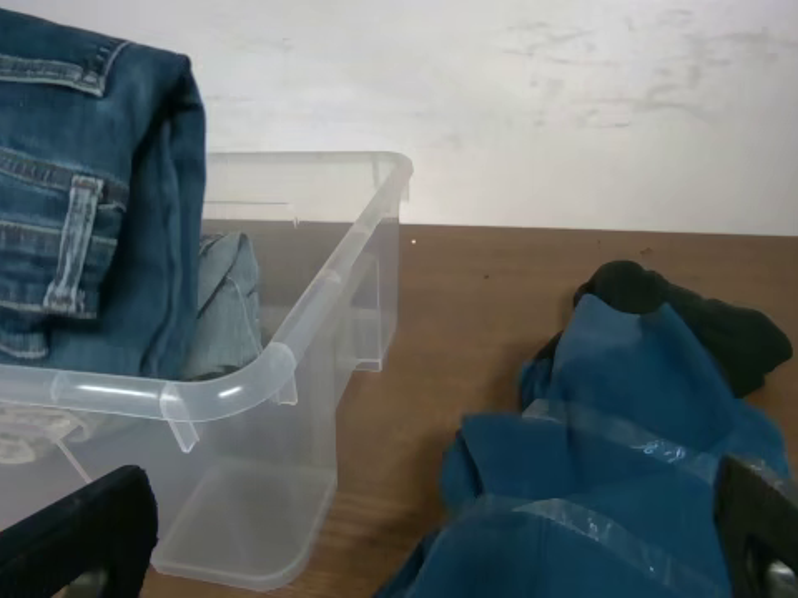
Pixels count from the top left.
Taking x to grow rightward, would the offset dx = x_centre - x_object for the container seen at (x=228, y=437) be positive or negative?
Positive.

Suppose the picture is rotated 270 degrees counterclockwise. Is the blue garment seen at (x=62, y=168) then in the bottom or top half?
Top.

